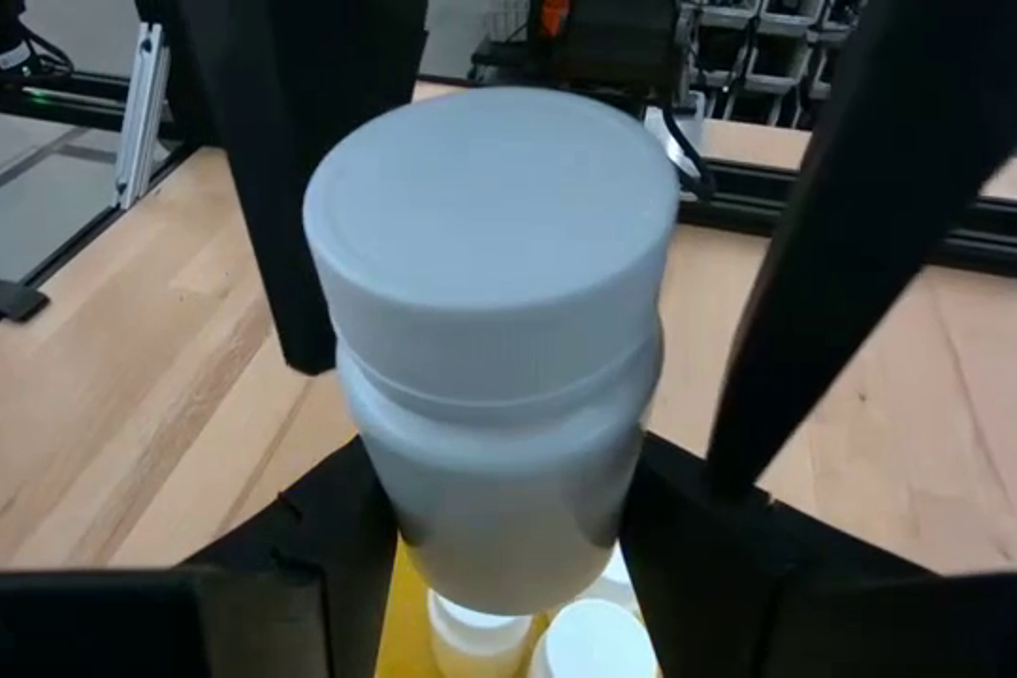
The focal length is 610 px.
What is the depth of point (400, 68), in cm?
9.2
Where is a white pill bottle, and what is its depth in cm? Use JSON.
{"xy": [490, 200], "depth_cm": 6.2}
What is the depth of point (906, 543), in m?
0.293
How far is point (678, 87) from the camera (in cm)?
44.7
